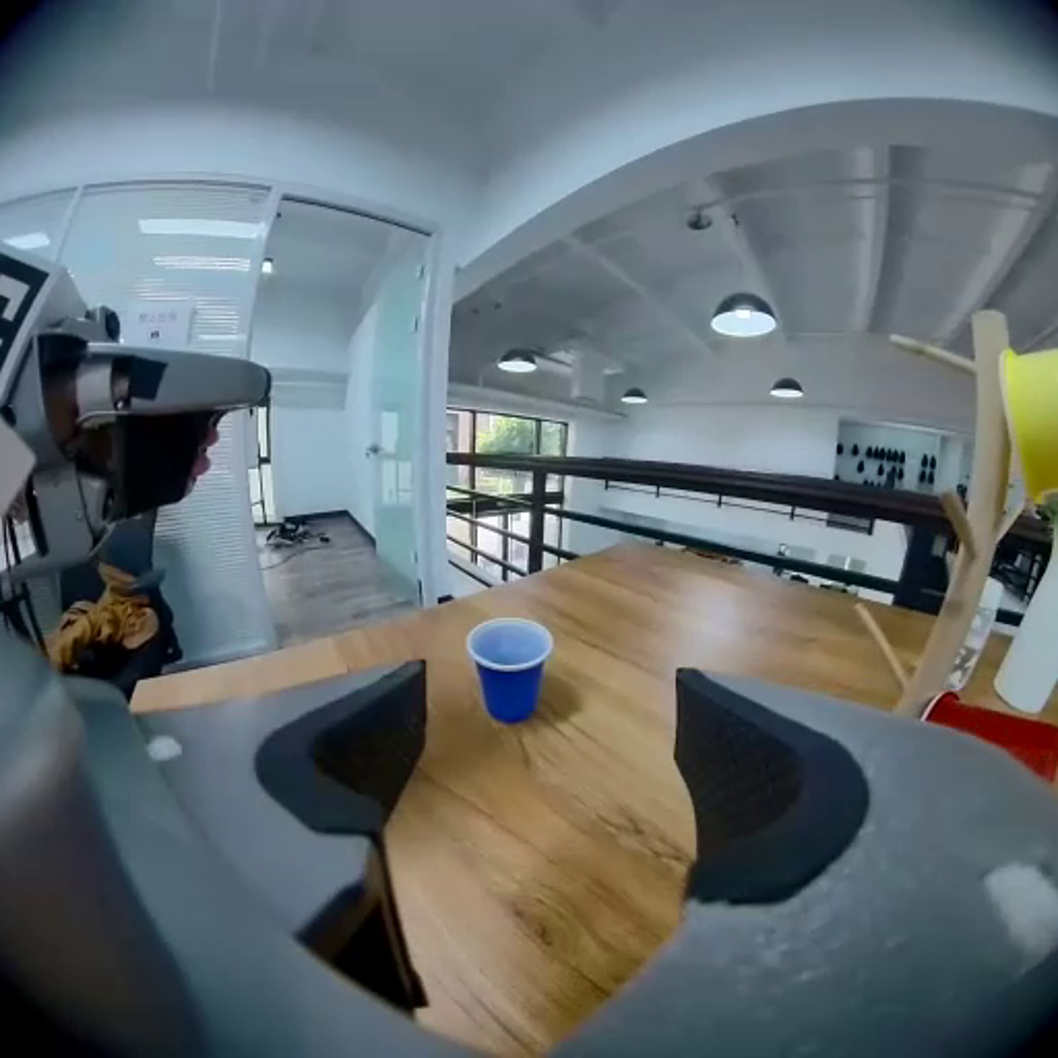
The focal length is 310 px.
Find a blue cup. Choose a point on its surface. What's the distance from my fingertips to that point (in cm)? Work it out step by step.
Where the fingertips would meet: pixel (526, 662), depth ≈ 10.7 cm
Blue cup: pixel (511, 647), depth ≈ 28.0 cm
Forward = object depth − fingertip depth = 28.0 − 10.7 = 17.3 cm
Right of the fingertips ≈ -2.5 cm
Down from the fingertips ≈ 7.2 cm
Straight-line distance = √(forward² + right² + down²) = √(17.3² + (-2.5)² + 7.2²) = 18.9 cm
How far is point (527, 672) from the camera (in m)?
0.230
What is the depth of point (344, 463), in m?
3.968
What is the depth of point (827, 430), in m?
4.392
